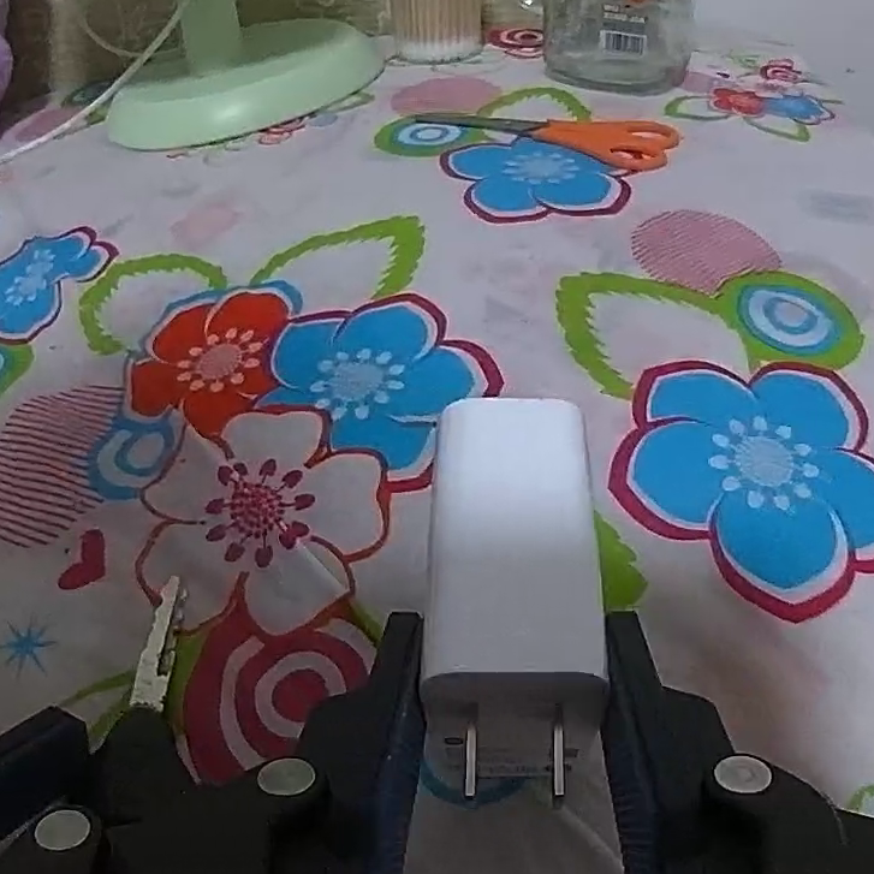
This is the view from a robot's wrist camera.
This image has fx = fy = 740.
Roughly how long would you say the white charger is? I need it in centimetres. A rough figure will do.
Looks like 7 cm.

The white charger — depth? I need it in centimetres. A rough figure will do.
I'd estimate 11 cm.

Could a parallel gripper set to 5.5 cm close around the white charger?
Yes

